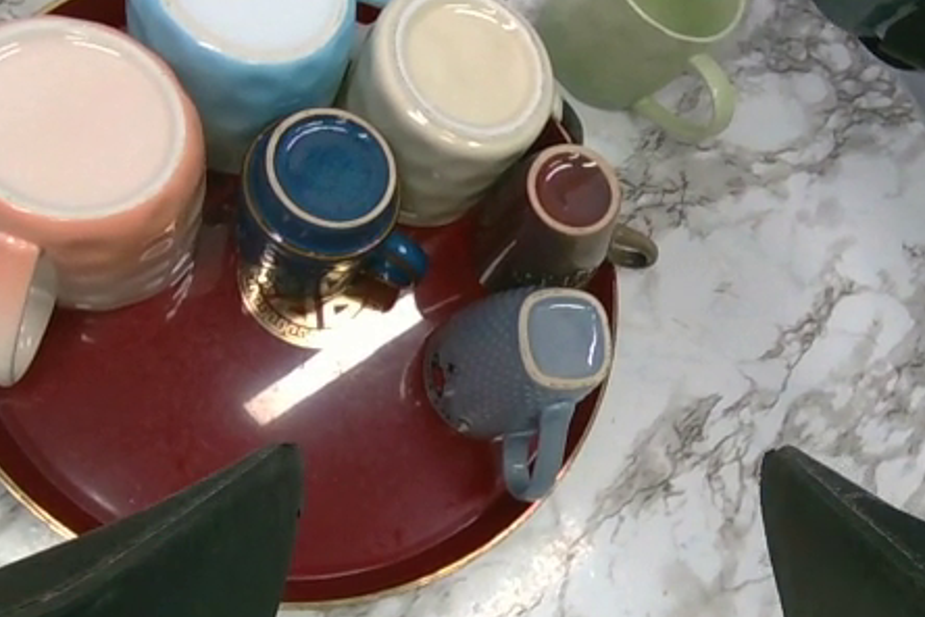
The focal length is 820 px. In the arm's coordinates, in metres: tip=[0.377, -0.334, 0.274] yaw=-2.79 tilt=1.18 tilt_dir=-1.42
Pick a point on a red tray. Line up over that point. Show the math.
Red tray: pixel (138, 399)
Where the gripper would land: (307, 534)
Error right in the image: about -0.075 m
Error up in the image: about 0.054 m
Image right, in the arm's axes = (cos(yaw), sin(yaw)) = (cos(-2.79), sin(-2.79)) = (-0.939, -0.344)
Image up, in the arm's axes = (-sin(yaw), cos(yaw)) = (0.344, -0.939)
Move = error right * image right + error up * image up = -0.075 * (-0.939, -0.344) + 0.054 * (0.344, -0.939) = (0.089, -0.025) m
New position = tip + move = (0.377, -0.334) + (0.089, -0.025) = (0.466, -0.359) m
Distance to move = sqrt(0.089^2 + (-0.025)^2) = 0.092 m
Lined up before moving (within 0.02 m)? 0.092 >= 0.02, so no
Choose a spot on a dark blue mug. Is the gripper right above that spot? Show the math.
Dark blue mug: pixel (319, 205)
Where the gripper would land: (307, 534)
Error right in the image: about -0.018 m
Error up in the image: about 0.119 m
Image right, in the arm's axes = (cos(yaw), sin(yaw)) = (cos(-2.79), sin(-2.79)) = (-0.939, -0.344)
Image up, in the arm's axes = (-sin(yaw), cos(yaw)) = (0.344, -0.939)
Move = error right * image right + error up * image up = -0.018 * (-0.939, -0.344) + 0.119 * (0.344, -0.939) = (0.058, -0.106) m
New position = tip + move = (0.377, -0.334) + (0.058, -0.106) = (0.435, -0.440) m
Distance to move = sqrt(0.058^2 + (-0.106)^2) = 0.121 m
Lined up (within 0.02 m)? 0.121 >= 0.02, so no
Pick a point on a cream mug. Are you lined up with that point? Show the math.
Cream mug: pixel (448, 80)
Where the gripper would land: (307, 534)
Error right in the image: about 0.029 m
Error up in the image: about 0.182 m
Image right, in the arm's axes = (cos(yaw), sin(yaw)) = (cos(-2.79), sin(-2.79)) = (-0.939, -0.344)
Image up, in the arm's axes = (-sin(yaw), cos(yaw)) = (0.344, -0.939)
Move = error right * image right + error up * image up = 0.029 * (-0.939, -0.344) + 0.182 * (0.344, -0.939) = (0.035, -0.181) m
New position = tip + move = (0.377, -0.334) + (0.035, -0.181) = (0.412, -0.515) m
Distance to move = sqrt(0.035^2 + (-0.181)^2) = 0.184 m
Lined up (within 0.02 m)? 0.184 >= 0.02, so no
